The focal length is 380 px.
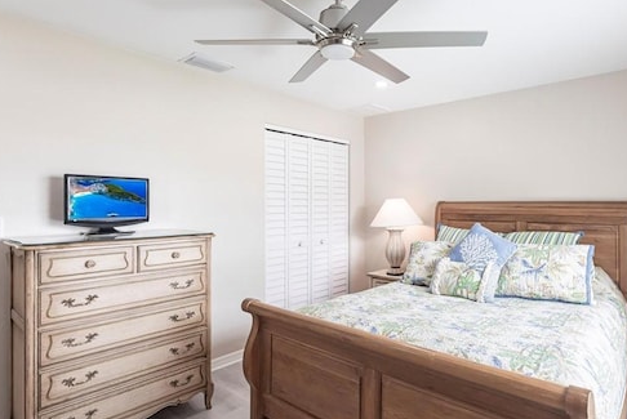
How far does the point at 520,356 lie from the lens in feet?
4.93

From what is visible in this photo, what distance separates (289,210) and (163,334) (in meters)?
1.76

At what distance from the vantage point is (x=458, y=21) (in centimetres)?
221

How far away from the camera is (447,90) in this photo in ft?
11.6

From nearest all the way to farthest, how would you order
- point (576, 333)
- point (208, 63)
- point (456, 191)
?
point (576, 333)
point (208, 63)
point (456, 191)

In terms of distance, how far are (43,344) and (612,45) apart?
383 cm

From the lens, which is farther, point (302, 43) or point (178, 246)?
point (178, 246)

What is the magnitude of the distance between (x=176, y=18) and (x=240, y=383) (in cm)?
259

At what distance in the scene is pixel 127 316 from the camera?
2.35 m

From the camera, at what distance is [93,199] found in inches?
100

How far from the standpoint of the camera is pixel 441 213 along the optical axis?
3830 millimetres

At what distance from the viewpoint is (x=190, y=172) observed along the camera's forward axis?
319cm

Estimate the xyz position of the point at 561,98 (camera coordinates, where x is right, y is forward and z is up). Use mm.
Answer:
(2140, 3131, 954)

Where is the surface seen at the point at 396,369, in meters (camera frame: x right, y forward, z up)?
(0.37, 1.62, -0.70)

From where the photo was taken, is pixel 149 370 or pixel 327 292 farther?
pixel 327 292

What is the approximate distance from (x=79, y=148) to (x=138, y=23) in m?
0.88

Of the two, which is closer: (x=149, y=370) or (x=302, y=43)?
(x=302, y=43)

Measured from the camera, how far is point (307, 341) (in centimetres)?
202

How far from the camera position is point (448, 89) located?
11.5ft

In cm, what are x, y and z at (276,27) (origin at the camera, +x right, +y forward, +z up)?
(-21, 243, 111)

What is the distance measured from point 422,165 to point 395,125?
60 cm

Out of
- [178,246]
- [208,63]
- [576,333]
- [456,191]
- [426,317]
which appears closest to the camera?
[576,333]

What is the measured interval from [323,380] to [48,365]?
1.41 meters
